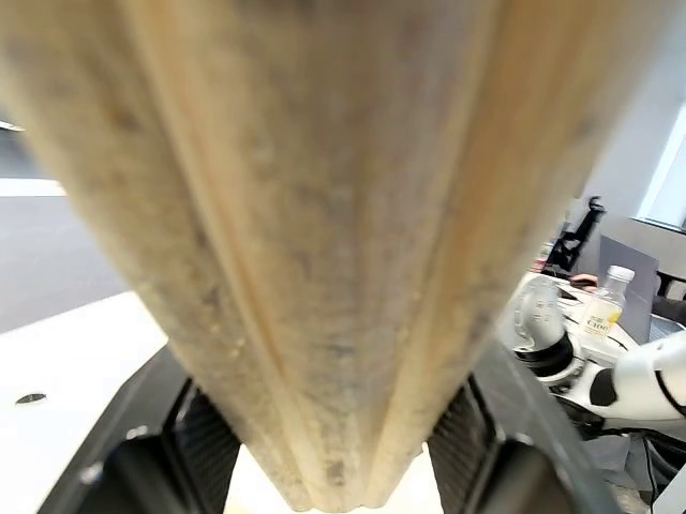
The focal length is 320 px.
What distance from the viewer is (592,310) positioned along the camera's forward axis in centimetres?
81.1

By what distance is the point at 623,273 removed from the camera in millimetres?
772
